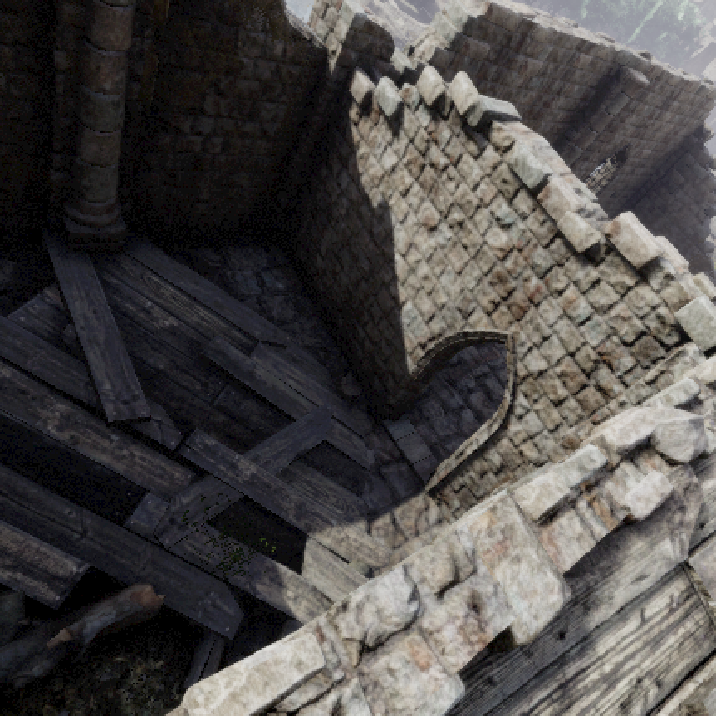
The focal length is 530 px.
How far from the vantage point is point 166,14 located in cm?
865

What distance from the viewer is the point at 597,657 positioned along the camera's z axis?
11.6 ft

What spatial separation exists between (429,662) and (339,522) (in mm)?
7692

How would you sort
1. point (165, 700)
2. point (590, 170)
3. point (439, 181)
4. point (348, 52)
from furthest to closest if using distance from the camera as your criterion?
point (590, 170)
point (348, 52)
point (439, 181)
point (165, 700)

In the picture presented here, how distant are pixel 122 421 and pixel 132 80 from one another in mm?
5531

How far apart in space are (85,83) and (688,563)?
10.2m

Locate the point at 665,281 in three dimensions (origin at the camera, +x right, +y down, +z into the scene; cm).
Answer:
(416, -103, 683)

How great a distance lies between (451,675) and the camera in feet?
8.73

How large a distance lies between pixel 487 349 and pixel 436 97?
8209mm

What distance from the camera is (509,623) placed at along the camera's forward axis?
2.95 m

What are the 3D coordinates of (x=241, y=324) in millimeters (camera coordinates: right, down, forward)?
(-2471, -700, 11921)

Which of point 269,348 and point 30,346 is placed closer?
point 30,346

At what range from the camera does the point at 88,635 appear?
22.7 feet

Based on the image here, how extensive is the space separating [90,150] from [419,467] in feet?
28.3

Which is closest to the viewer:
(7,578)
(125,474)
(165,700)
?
(7,578)

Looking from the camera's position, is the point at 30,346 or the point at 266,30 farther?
the point at 266,30

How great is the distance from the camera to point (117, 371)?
948cm

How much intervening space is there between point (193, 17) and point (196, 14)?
12 cm

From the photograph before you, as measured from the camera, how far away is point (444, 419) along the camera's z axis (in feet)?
43.3

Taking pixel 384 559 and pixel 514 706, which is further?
pixel 384 559

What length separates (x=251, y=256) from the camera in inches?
538

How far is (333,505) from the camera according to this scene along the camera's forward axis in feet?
34.0

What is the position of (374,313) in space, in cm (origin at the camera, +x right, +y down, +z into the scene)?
(42, -97, 1178)
